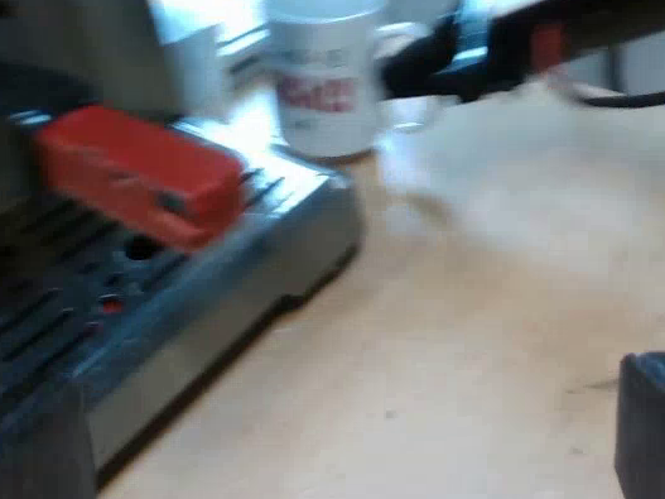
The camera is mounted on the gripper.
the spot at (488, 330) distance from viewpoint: 407 mm
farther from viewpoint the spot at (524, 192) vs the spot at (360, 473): the spot at (524, 192)
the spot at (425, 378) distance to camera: 379 mm
